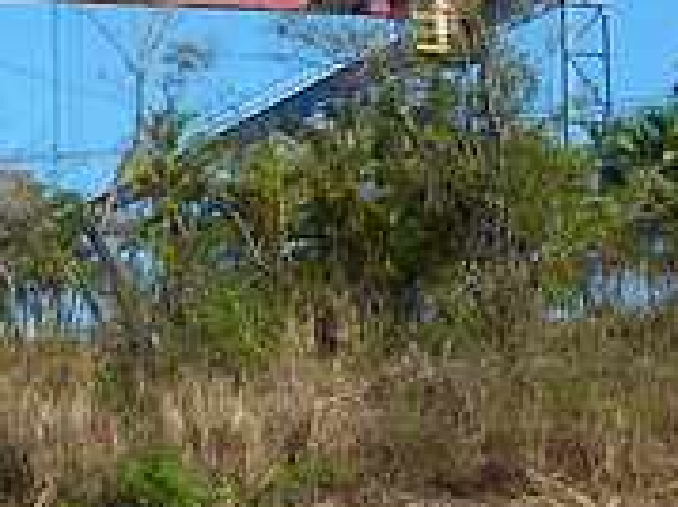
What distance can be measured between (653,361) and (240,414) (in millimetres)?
2860

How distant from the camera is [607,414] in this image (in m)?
19.7

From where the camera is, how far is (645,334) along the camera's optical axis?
2174 centimetres

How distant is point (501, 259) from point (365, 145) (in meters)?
1.74

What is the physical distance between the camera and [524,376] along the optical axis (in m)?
20.4

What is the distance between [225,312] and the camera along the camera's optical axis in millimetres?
22519

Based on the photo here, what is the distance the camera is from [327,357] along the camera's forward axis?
22.5 meters

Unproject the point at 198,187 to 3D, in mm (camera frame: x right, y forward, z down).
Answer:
(-1201, 25108, -567)

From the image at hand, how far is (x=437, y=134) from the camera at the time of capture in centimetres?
2353

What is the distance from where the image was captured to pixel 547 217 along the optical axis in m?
22.9

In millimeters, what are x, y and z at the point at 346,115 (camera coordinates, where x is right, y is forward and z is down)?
(51, 24447, -1145)

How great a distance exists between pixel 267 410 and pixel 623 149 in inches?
293

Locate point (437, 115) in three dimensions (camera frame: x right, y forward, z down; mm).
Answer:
(767, 23576, -1100)

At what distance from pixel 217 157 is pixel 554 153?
3.47m

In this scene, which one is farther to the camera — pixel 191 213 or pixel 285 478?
pixel 191 213

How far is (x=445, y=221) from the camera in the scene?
76.6ft

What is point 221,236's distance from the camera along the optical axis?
2440 cm

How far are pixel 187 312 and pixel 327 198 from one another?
1.60 meters

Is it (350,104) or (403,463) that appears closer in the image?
(403,463)

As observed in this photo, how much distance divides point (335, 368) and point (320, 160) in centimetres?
341

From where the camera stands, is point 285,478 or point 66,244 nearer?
point 285,478
